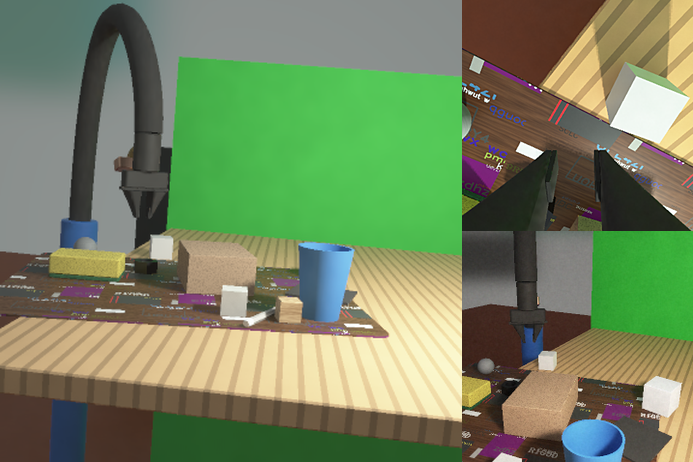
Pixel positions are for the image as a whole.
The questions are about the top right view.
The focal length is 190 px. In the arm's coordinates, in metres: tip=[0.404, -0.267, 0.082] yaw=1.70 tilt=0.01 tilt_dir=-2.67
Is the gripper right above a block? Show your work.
Block: at (643, 103)
Going straight down, the gripper lands at: (580, 99)
Offset right in the picture ≈ 0.045 m
Offset up in the picture ≈ 0.015 m, ignoring height (the point only appears below the landing spot because of the viewpoint)
Picture right, in the arm's axes = (cos(yaw), sin(yaw)) = (cos(1.70), sin(1.70)) = (-0.129, 0.992)
Picture up, in the arm's axes = (-sin(yaw), cos(yaw)) = (-0.992, -0.129)
Move = offset right × picture right + offset up × picture up = 0.045 × (-0.129, 0.992) + 0.015 × (-0.992, -0.129) = (-0.021, 0.043) m
New position = tip + move = (0.404, -0.267) + (-0.021, 0.043) = (0.383, -0.224) m
Length of the move = √((-0.021)² + 0.043²) = 0.048 m
Lined up (within 0.02 m)? 0.048 ≥ 0.02, so no
